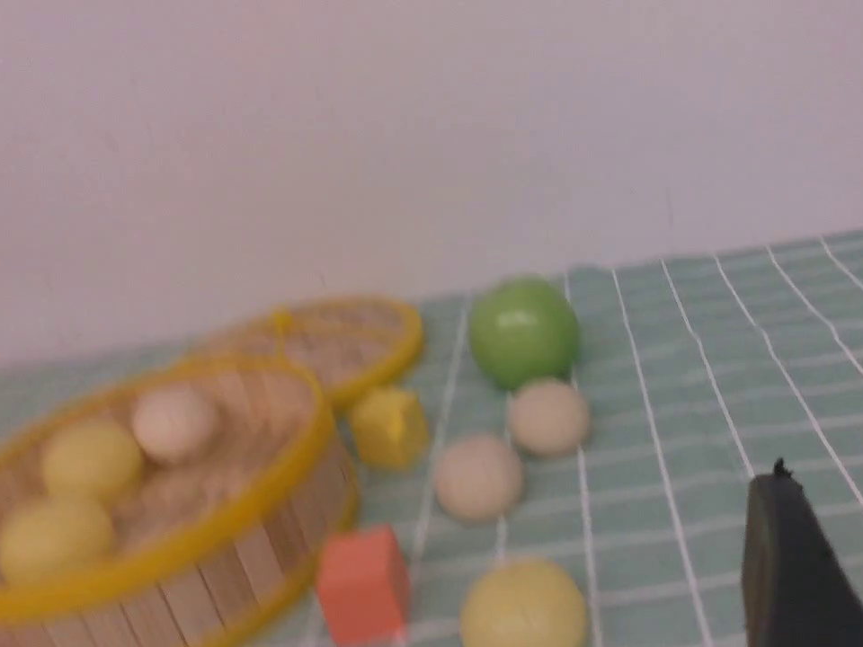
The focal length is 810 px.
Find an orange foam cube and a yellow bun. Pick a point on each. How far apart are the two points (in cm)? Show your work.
Orange foam cube: pixel (363, 576), depth ≈ 39.1 cm
Yellow bun: pixel (56, 533), depth ≈ 43.6 cm
Gap across the image ≈ 17.4 cm
Depth gap = 43.6 - 39.1 = 4.5 cm
Distance = sqrt(gap across the image^2 + depth gap^2) = sqrt(17.4^2 + 4.5^2) = 18.0 cm
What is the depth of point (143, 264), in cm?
81.2
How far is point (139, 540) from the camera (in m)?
0.471
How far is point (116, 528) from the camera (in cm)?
48.5
